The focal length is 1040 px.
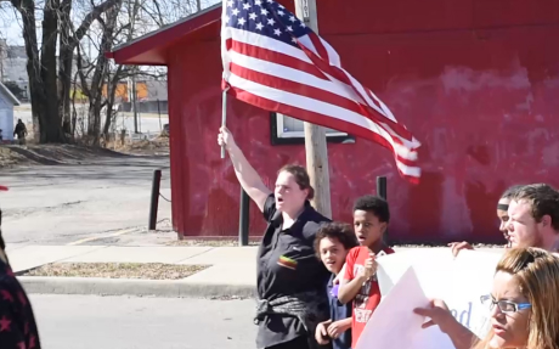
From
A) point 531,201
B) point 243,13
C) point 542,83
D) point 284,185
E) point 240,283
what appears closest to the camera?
point 531,201

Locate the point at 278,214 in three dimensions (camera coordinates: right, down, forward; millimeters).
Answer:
(-3, 226, 5849)

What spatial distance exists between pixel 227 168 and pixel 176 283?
4042mm

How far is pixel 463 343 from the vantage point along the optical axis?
3.49 m

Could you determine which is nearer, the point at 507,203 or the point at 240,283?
the point at 507,203

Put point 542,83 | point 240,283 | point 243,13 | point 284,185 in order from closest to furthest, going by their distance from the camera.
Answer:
point 284,185
point 243,13
point 240,283
point 542,83

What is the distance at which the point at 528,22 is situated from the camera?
1477 cm

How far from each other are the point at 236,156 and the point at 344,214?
912cm

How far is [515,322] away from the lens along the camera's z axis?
2812 mm

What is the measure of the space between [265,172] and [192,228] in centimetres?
150

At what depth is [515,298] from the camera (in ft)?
9.24

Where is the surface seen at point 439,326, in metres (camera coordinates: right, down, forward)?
(0.55, 0.52, 3.51)

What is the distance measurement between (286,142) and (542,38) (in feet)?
13.2

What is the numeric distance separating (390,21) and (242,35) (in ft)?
23.9

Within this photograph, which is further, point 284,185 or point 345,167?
point 345,167

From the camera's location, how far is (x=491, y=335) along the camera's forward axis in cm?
298

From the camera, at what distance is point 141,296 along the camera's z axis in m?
12.0

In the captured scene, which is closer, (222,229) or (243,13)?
(243,13)

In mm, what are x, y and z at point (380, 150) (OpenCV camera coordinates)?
(1500, -359, 15305)

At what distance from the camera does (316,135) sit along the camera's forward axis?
36.0 ft

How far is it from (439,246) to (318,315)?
9353 millimetres

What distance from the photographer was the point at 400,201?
1528 cm

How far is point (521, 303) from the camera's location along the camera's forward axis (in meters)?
2.81
